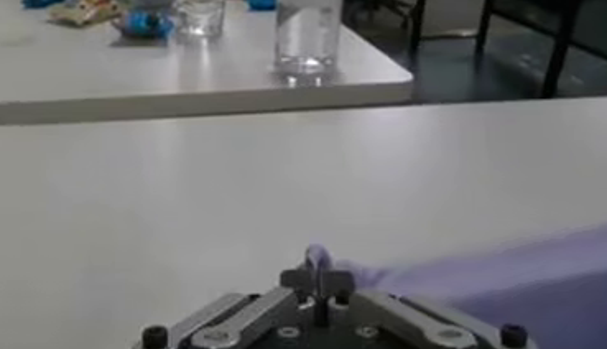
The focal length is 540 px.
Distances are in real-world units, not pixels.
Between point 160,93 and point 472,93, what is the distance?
8.202 ft

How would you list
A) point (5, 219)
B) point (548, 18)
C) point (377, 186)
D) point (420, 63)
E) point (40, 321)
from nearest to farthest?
point (40, 321) < point (5, 219) < point (377, 186) < point (548, 18) < point (420, 63)

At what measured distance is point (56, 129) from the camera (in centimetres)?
42.6

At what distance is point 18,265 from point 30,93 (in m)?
0.253

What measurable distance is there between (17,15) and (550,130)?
672 mm

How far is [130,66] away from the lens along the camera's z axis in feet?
1.843

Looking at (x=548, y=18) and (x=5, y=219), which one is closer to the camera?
(x=5, y=219)

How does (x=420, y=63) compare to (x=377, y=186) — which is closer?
(x=377, y=186)

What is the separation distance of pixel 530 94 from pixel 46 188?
2819mm

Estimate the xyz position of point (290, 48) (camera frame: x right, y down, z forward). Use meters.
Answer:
(-0.014, -0.131, 0.561)

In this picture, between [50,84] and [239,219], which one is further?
[50,84]

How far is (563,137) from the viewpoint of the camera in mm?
480

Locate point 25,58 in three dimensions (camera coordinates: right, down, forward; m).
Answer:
(-0.299, -0.124, 0.564)

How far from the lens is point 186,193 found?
36.2cm

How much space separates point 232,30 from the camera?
27.74 inches

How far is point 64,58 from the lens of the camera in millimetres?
572

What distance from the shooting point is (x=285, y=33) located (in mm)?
557

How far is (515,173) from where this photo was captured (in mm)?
418

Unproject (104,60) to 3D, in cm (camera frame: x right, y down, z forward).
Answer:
(-21.6, -12.4, 57.3)

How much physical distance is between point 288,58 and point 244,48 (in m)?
0.092

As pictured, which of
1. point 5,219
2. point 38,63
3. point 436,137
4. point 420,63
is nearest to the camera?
point 5,219

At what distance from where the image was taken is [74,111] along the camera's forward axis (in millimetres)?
481

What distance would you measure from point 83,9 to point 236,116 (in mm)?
354
